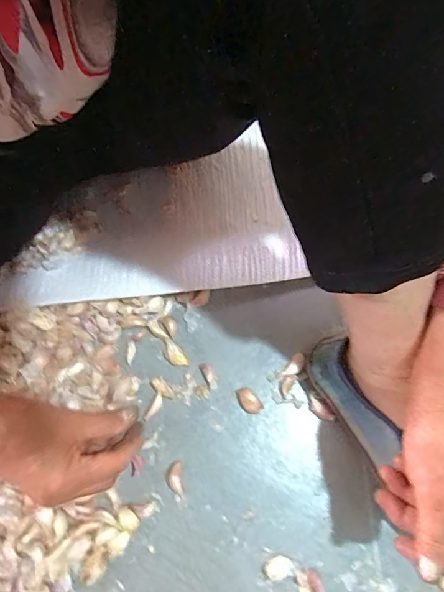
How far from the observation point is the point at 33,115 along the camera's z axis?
0.277m

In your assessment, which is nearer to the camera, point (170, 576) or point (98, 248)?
point (170, 576)

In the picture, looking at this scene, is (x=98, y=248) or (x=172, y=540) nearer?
(x=172, y=540)

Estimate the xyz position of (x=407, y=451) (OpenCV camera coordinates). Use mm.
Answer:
(137, 115, 294)

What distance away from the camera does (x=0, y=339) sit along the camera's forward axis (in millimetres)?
406

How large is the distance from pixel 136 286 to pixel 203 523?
0.249m

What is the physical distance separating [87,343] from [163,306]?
0.302 ft

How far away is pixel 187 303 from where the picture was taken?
0.445 meters

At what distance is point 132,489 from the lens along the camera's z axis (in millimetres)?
395

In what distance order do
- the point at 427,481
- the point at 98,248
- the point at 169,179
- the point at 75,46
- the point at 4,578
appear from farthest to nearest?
the point at 169,179 > the point at 98,248 > the point at 4,578 > the point at 427,481 > the point at 75,46

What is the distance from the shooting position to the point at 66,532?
14.64 inches

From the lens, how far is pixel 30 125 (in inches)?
11.28

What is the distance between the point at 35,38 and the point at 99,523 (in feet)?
1.298

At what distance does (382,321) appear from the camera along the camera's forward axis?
0.937 feet

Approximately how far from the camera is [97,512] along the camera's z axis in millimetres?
383

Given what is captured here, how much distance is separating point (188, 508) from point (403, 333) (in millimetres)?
266

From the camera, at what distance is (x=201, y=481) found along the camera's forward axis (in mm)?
401

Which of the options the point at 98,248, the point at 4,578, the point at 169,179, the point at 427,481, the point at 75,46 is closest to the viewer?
the point at 75,46

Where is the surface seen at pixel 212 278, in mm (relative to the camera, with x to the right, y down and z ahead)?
(-11, -20, 444)

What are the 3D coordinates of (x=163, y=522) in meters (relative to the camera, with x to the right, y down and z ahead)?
(-0.057, 0.221, 0.389)

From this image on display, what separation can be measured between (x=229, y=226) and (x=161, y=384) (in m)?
0.198

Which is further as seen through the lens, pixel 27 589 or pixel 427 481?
pixel 27 589

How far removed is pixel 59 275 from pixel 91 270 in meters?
0.036
